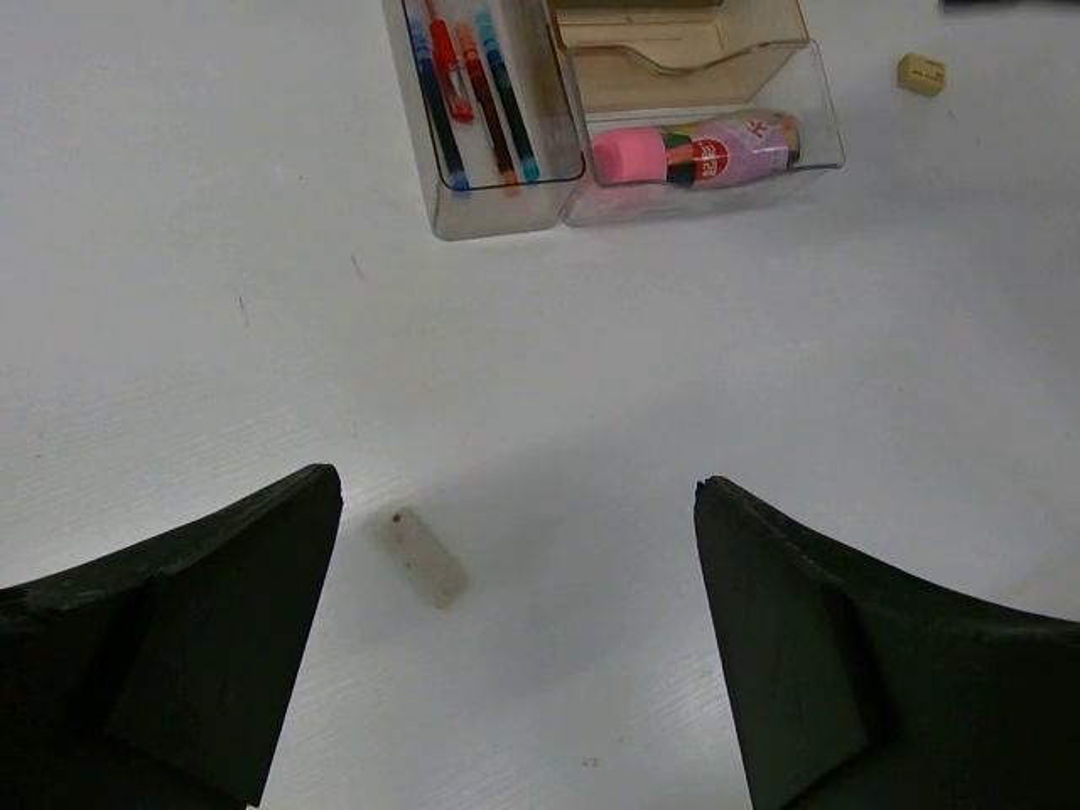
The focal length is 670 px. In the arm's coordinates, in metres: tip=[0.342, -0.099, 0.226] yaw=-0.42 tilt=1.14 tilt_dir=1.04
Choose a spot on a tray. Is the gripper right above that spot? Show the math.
Tray: at (493, 213)
Spot straight below the gripper: (434, 535)
Gap right in the picture: about 0.021 m
Gap up in the picture: about 0.171 m
Picture right, in the arm's axes = (cos(yaw), sin(yaw)) = (cos(-0.42), sin(-0.42)) = (0.913, -0.408)
Picture up, in the arm's axes = (-sin(yaw), cos(yaw)) = (0.408, 0.913)
Move = gap right * picture right + gap up * picture up = 0.021 * (0.913, -0.408) + 0.171 * (0.408, 0.913) = (0.089, 0.148) m
Goal = tip + move = (0.342, -0.099) + (0.089, 0.148) = (0.431, 0.049) m
Length of the move = sqrt(0.089^2 + 0.148^2) = 0.173 m
Lined up (within 0.02 m)? 0.173 >= 0.02, so no
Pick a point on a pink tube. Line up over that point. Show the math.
Pink tube: at (701, 152)
Spot straight below the gripper: (434, 535)
Gap right in the picture: about 0.139 m
Gap up in the picture: about 0.220 m
Picture right, in the arm's axes = (cos(yaw), sin(yaw)) = (cos(-0.42), sin(-0.42)) = (0.913, -0.408)
Picture up, in the arm's axes = (-sin(yaw), cos(yaw)) = (0.408, 0.913)
Move = gap right * picture right + gap up * picture up = 0.139 * (0.913, -0.408) + 0.220 * (0.408, 0.913) = (0.217, 0.144) m
Goal = tip + move = (0.342, -0.099) + (0.217, 0.144) = (0.559, 0.045) m
Length of the move = sqrt(0.217^2 + 0.144^2) = 0.260 m
Lined up before the move (within 0.02 m)? 0.260 >= 0.02, so no
